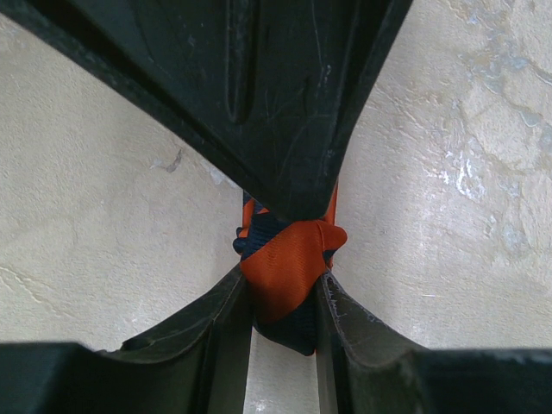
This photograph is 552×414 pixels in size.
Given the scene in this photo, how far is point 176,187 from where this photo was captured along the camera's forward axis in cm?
16.7

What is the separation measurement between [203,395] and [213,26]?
66mm

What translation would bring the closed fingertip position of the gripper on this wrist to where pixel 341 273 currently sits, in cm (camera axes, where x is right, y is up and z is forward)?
(2.5, -0.4, 1.3)

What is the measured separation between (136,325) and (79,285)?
0.031 meters

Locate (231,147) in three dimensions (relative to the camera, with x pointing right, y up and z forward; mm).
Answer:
(-10, 13, 82)

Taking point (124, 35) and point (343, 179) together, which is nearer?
point (124, 35)

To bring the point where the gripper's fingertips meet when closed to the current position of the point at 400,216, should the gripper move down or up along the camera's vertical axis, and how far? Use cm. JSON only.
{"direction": "up", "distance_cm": 2.1}

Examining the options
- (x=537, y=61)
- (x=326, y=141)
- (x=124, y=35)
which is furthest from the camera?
(x=537, y=61)

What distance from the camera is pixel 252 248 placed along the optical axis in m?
0.134

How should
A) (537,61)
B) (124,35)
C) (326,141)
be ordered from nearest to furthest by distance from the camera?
(124,35) → (326,141) → (537,61)

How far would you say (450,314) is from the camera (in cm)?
15.7

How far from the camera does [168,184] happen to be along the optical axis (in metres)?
0.167

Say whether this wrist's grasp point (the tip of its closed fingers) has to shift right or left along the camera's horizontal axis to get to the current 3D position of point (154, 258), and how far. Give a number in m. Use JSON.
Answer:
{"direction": "left", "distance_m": 0.056}

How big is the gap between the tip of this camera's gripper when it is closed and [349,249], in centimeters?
3.2

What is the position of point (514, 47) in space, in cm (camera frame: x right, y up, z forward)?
(10.7, 7.2, 15.8)

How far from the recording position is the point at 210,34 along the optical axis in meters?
0.067

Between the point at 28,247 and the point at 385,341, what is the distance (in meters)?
0.162

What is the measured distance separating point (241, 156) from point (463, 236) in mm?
119

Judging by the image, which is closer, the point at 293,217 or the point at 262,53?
the point at 262,53

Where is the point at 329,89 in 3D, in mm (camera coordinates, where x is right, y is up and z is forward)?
(11, 24, 77)

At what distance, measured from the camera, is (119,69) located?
0.219 feet

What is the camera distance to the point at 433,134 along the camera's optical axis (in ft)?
0.525

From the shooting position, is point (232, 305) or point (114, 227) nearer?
point (232, 305)

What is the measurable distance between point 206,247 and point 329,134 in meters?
0.098

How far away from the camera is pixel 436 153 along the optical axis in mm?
160

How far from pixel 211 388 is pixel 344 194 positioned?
10.7 centimetres

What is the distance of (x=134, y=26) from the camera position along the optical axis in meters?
0.064
